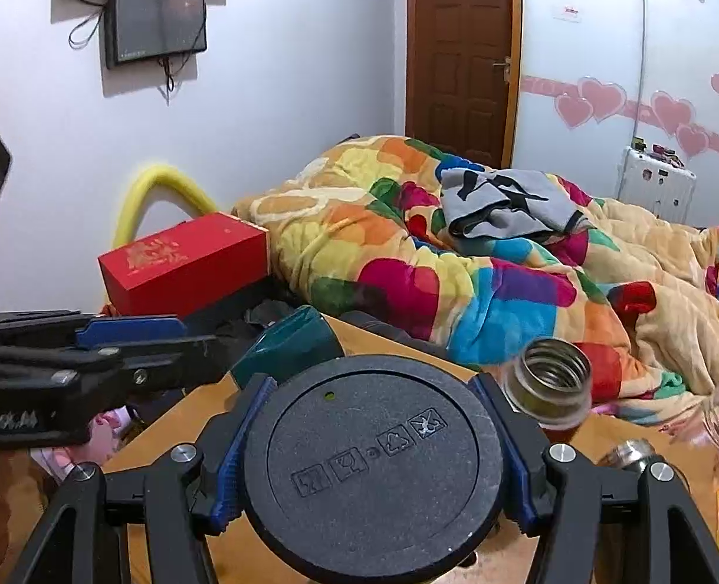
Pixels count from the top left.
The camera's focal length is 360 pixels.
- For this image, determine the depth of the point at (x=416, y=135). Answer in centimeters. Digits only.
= 275.0
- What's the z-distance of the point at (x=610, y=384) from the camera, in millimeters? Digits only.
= 415
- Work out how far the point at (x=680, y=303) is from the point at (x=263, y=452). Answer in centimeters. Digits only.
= 64.6
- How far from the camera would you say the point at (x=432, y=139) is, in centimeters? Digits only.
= 269.7
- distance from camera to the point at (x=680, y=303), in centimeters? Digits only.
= 42.1
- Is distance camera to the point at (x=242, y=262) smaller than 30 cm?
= No.
